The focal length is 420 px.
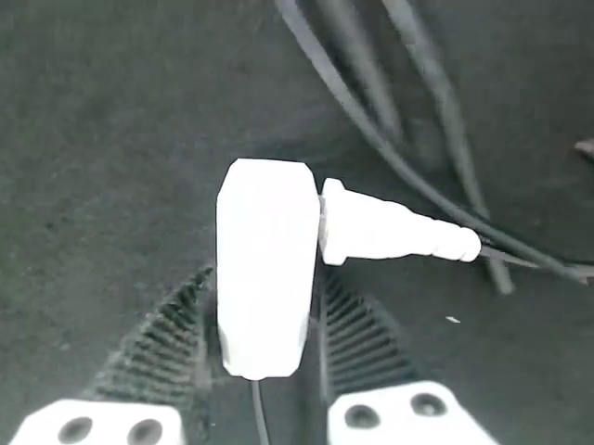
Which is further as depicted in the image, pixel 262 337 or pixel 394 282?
pixel 394 282

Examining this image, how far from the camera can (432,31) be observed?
0.338 feet

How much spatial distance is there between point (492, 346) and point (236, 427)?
9.2cm

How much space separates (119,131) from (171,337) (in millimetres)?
57

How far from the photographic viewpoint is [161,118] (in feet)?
0.36

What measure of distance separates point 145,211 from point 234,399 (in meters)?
0.07

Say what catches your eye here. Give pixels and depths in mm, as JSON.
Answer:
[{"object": "white plug", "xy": [391, 234], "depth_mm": 102}, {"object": "white block", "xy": [267, 263], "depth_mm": 93}]

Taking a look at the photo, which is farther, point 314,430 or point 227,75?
point 314,430

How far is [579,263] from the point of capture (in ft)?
0.41

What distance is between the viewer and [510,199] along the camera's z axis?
0.388ft

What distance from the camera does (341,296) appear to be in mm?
107

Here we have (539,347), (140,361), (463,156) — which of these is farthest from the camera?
(539,347)

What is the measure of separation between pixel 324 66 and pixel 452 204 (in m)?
0.05

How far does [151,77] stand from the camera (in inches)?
4.24

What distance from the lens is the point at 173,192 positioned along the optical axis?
11.9cm

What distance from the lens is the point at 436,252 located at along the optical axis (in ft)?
0.36

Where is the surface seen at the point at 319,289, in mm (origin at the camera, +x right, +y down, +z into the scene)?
(7, 19, 111)

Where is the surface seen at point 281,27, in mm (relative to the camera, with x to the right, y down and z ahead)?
(-2, -46, 103)
